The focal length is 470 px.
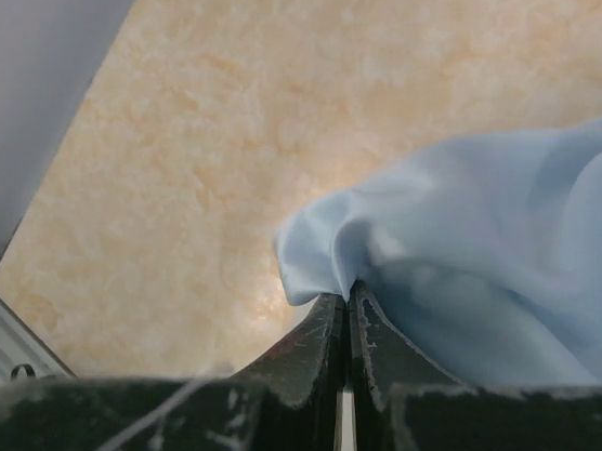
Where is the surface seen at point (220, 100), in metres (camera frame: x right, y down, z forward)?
(-0.081, -0.130, 0.496)

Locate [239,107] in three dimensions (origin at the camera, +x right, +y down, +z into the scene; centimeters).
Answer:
(-6.0, -12.0, 48.6)

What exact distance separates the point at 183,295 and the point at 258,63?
0.816 ft

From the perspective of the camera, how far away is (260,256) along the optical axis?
463 mm

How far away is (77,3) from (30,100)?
0.13 metres

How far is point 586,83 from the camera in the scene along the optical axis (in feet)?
1.14

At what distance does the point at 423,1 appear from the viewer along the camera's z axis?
41.0cm

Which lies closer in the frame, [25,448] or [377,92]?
[25,448]

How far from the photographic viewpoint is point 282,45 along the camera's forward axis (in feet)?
1.54

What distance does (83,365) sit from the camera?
0.55 metres

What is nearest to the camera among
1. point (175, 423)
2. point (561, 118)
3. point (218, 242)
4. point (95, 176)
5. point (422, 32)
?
point (175, 423)

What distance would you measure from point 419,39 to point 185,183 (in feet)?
0.90

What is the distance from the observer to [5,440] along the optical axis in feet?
0.11

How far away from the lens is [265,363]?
0.274ft

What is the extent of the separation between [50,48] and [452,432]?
2.178ft

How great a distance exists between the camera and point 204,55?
51.0 cm

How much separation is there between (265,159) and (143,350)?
0.789 ft

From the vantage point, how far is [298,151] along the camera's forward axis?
453mm

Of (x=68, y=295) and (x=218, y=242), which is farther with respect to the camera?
(x=68, y=295)

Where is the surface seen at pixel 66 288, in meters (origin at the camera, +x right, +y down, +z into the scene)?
(-0.264, 0.072, 0.568)

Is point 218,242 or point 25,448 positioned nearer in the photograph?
point 25,448

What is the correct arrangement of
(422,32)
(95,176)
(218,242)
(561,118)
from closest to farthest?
1. (561,118)
2. (422,32)
3. (218,242)
4. (95,176)

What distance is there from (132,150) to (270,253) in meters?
0.21
